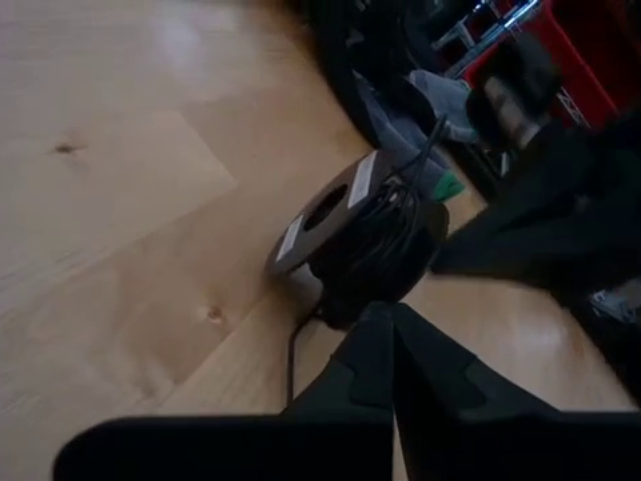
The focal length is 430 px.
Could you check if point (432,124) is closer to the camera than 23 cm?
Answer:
nope
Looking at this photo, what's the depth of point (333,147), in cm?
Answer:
It's about 29.2 cm away.
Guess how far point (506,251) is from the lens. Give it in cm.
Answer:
Somewhere near 17.1 cm.
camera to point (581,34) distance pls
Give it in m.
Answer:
Looks like 1.553 m.
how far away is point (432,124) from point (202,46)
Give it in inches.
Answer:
Roughly 8.8 in.
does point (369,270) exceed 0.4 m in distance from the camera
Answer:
nope
